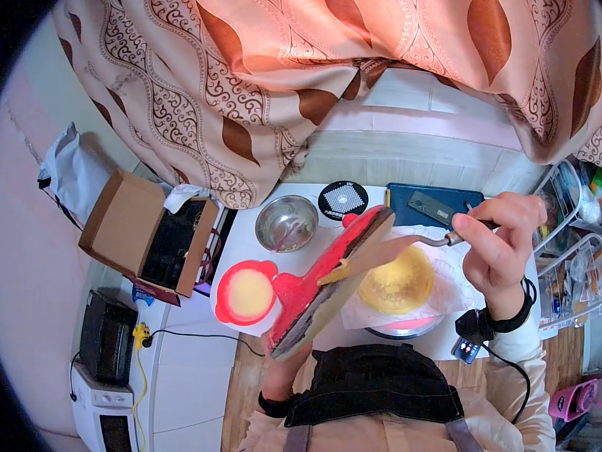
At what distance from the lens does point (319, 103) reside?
1.714 feet

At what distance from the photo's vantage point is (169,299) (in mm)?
778

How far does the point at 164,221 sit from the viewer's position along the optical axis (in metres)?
0.851

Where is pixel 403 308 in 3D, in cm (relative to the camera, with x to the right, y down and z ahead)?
(22.7, 18.7, 46.1)

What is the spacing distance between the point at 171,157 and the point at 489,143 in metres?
1.049

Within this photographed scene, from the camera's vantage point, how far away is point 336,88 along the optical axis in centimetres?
48.5

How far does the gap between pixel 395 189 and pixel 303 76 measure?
20.50 inches

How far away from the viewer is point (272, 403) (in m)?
0.302

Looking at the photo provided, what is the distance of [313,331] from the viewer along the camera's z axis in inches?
5.50

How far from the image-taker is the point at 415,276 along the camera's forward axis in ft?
1.561

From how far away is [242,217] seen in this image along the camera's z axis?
914 millimetres

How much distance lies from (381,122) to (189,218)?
0.759 meters

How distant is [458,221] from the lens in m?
0.129

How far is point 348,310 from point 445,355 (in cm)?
34.4

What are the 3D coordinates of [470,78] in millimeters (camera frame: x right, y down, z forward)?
(338, -312, 308)

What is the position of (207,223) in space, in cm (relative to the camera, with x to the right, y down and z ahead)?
(-33.7, -0.9, 78.7)

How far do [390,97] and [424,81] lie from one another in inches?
4.10
